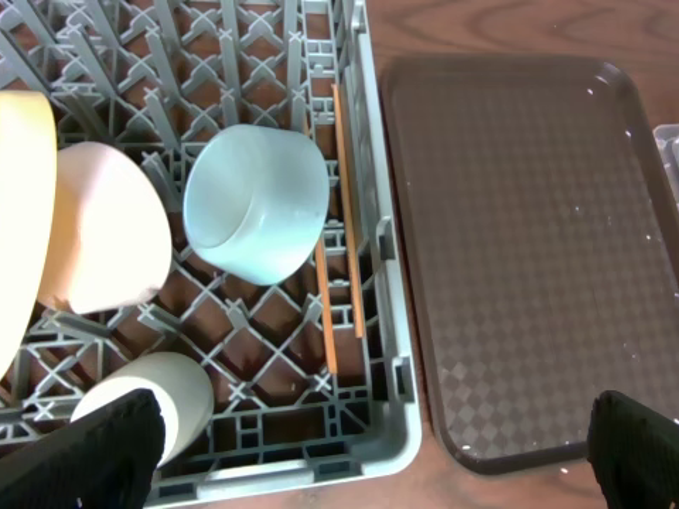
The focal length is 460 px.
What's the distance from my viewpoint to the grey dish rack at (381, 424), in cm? approximately 34.2 centimetres
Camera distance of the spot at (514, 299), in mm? approximately 419 millimetres
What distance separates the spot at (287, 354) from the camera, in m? approximately 0.378 metres
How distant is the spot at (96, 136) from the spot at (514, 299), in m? approximately 0.396 metres
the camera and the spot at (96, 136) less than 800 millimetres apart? yes
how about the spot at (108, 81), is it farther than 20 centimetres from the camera yes
